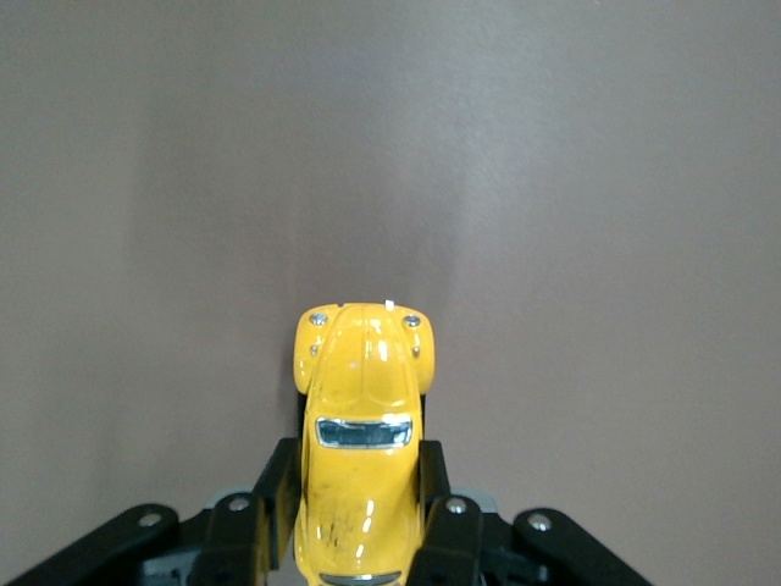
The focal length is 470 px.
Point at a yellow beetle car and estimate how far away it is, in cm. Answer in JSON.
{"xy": [361, 354], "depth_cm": 14.3}
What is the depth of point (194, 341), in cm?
20.1
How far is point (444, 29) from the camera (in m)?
0.207
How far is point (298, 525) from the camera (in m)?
0.145
